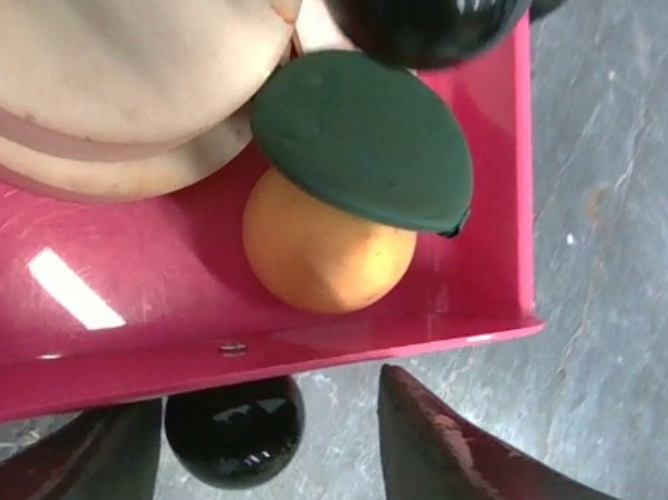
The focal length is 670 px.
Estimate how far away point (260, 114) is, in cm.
13.4
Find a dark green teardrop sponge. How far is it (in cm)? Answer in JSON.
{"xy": [354, 131], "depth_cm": 13.4}
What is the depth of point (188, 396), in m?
0.129
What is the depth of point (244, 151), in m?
0.164
